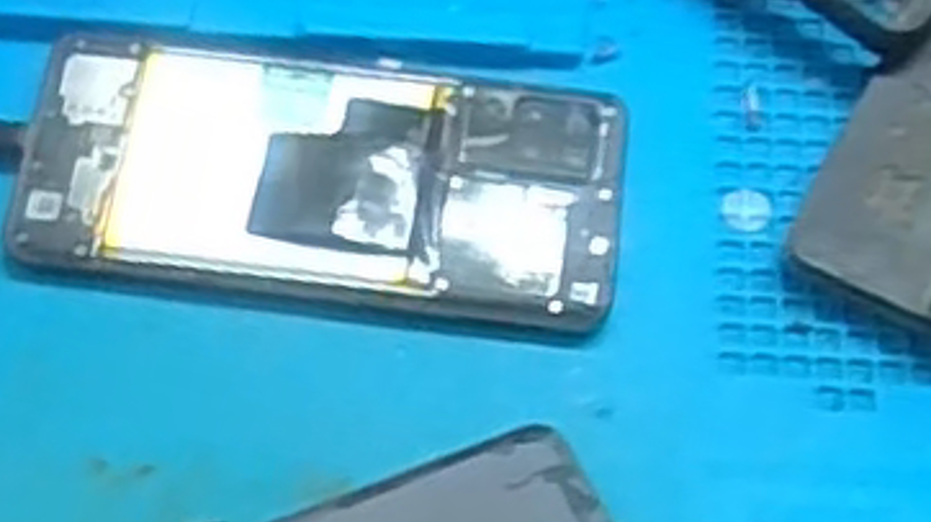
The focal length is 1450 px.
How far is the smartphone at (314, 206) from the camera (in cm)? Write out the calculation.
Edges: (24, 143), (620, 218)
Actual size parallel to the image plane ~ 15.9 cm
Apparent size = sqrt((620 - 24)**2 + (218 - 143)**2) = 601 px
Distance from the camera = focal length * actual size / apparent size = 1450 * 15.9 / 601 = 38.4 cm
